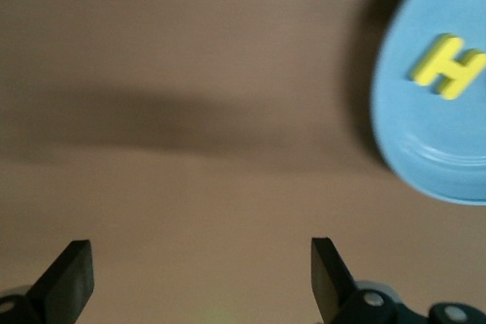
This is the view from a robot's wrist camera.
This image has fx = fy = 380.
Determine the left-right offset of the blue plate near (459, 154) from the fingertips. (in centimetres) A rough figure will do. It may not be in the frame, in which case answer skip.
Right 16 centimeters

